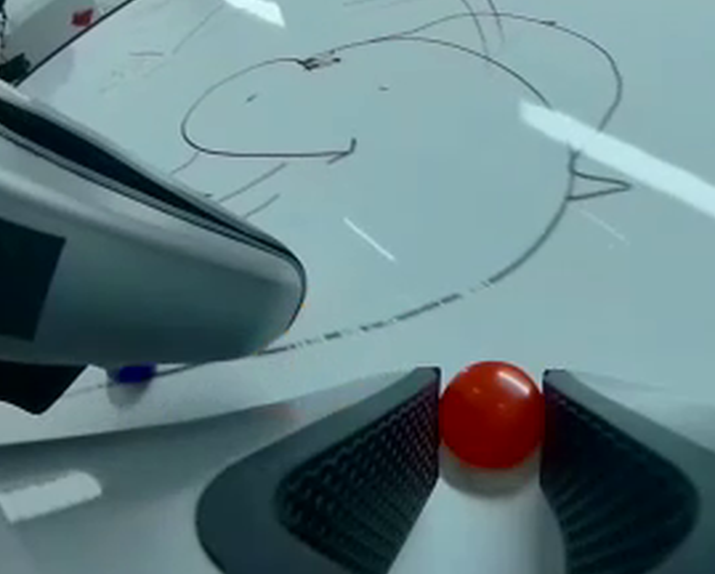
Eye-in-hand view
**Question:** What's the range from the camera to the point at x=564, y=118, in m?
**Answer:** Roughly 0.15 m.

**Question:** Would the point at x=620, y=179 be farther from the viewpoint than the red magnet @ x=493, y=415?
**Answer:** yes

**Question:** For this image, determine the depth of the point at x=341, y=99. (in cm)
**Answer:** 21 cm, roughly.

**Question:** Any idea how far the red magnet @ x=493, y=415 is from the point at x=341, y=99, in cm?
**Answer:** The distance is about 18 cm.

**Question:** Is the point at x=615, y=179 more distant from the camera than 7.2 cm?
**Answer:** yes

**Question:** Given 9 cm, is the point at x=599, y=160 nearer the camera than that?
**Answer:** no

